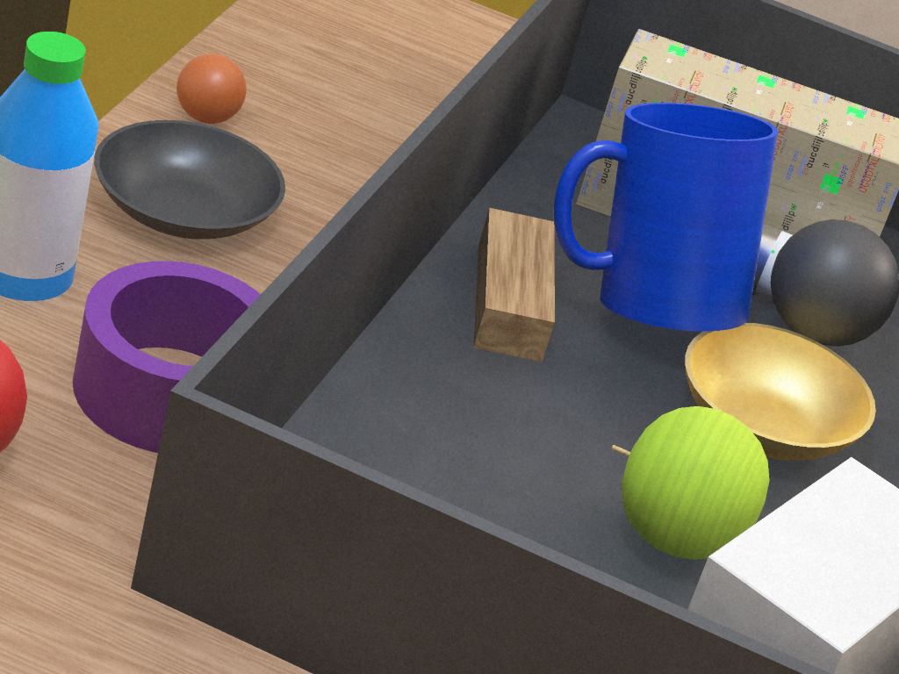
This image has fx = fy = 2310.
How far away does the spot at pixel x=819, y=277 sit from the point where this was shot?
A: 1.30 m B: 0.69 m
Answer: A
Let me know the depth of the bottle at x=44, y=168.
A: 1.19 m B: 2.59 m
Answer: A
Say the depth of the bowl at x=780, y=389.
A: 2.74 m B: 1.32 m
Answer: B
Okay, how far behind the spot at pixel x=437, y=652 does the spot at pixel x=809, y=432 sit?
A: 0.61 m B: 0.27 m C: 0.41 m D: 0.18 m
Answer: B
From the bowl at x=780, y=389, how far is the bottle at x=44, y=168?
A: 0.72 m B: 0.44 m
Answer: B
